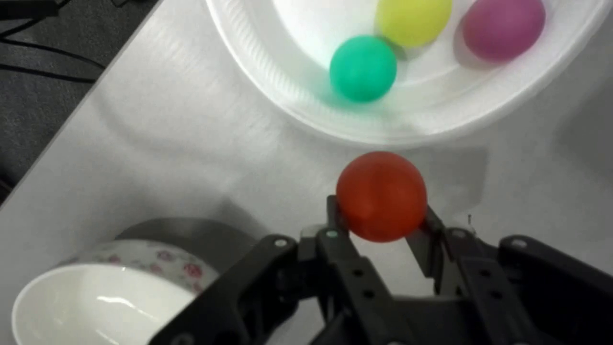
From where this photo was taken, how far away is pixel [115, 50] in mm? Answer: 1033 mm
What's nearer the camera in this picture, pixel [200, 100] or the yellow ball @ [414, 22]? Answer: The yellow ball @ [414, 22]
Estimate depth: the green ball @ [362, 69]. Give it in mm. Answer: 195 mm
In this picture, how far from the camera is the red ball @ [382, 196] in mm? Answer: 144 mm
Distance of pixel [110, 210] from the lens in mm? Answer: 296 mm
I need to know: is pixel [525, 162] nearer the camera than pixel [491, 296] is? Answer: No
